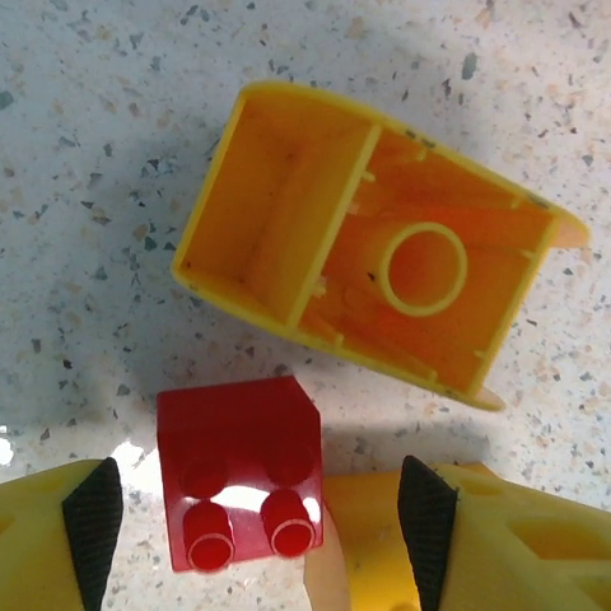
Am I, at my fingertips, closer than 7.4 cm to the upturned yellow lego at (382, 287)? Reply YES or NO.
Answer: YES
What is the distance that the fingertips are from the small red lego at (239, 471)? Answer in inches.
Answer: The small red lego at (239, 471) is 0.2 in away.
